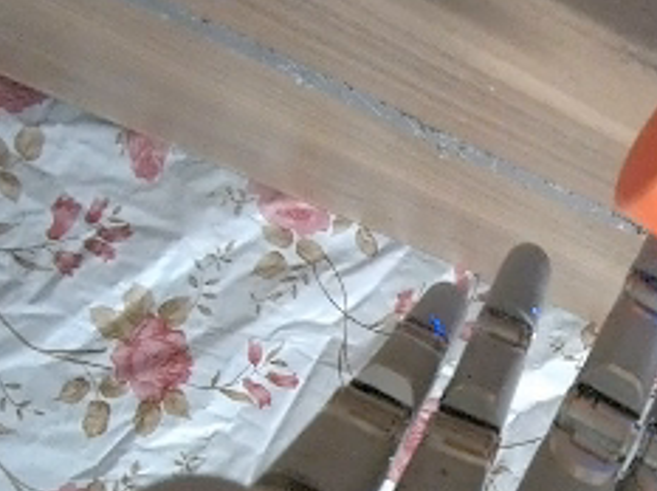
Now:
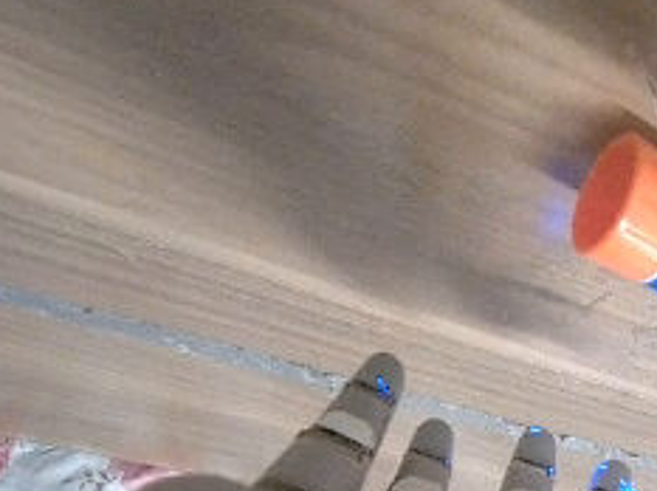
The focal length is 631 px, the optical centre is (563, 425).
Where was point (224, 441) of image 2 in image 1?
[347, 183]
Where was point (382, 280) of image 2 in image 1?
[490, 30]
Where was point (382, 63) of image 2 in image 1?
out of view
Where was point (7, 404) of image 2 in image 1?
[157, 111]
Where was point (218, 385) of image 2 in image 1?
[335, 123]
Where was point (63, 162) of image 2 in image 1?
out of view
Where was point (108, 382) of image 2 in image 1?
[236, 102]
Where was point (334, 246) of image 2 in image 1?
out of view
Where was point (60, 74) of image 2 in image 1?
out of view
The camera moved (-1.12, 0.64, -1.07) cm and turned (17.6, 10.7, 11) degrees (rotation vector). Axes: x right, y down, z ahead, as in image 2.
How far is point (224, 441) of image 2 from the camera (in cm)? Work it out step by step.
Same point in image 1: (347, 183)
Lens distortion: small, but non-square pixels can throw off triangulation
Depth ≈ 38.9 cm
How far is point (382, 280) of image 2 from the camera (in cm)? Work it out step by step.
Same point in image 1: (490, 30)
Lens distortion: small, but non-square pixels can throw off triangulation
Depth ≈ 20.7 cm
